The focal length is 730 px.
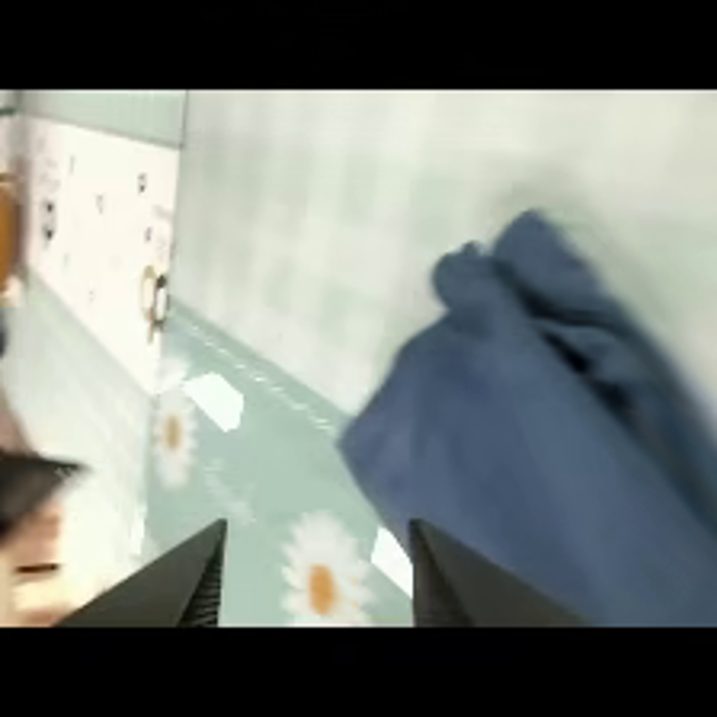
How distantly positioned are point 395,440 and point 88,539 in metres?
0.724

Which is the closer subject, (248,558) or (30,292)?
(248,558)

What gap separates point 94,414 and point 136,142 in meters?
0.363

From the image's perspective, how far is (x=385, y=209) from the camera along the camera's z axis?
42.1 cm

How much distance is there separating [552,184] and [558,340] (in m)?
0.069

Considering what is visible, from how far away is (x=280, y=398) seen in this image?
21.79 inches

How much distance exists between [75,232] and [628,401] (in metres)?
0.867

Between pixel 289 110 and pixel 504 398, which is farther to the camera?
pixel 289 110

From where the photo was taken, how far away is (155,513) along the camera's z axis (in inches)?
31.23

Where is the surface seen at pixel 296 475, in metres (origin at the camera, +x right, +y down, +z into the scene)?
(-0.011, 0.057, 0.540)

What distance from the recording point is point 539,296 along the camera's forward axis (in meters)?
0.332

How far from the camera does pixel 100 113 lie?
87.0cm

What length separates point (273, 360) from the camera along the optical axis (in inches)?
22.00

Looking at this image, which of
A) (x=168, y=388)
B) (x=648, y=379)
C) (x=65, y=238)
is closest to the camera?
(x=648, y=379)

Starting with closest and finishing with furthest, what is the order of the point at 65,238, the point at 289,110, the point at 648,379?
the point at 648,379
the point at 289,110
the point at 65,238

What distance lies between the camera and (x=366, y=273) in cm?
44.4

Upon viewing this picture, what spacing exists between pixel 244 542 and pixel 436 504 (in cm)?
27.1

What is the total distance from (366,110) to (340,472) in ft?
0.740

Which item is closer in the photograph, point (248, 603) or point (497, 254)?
point (497, 254)

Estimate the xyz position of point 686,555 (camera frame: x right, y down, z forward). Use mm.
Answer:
(141, 59, 276)

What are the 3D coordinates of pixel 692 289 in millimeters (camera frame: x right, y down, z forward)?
(143, -41, 275)

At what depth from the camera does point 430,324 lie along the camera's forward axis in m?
0.398

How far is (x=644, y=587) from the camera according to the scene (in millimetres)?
289
